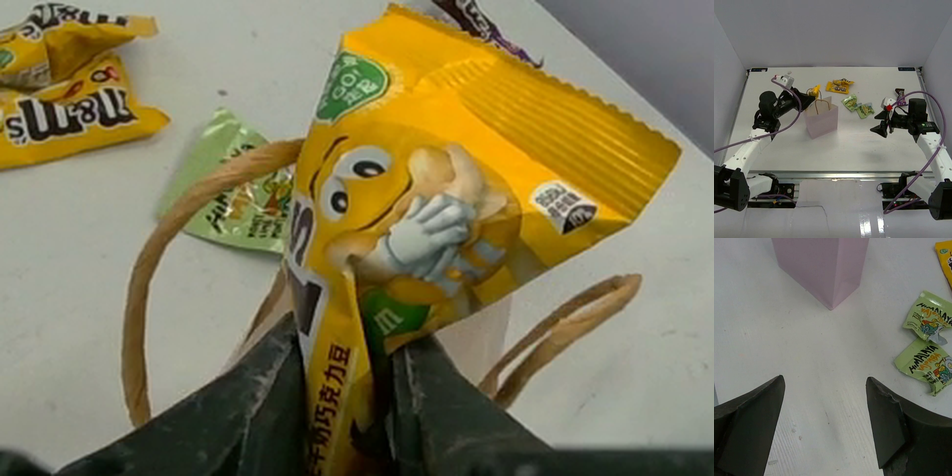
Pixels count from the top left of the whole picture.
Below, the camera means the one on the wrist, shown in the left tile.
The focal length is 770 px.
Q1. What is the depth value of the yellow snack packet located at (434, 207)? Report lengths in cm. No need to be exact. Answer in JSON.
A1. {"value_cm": 12}

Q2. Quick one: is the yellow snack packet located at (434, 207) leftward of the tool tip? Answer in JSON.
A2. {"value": false}

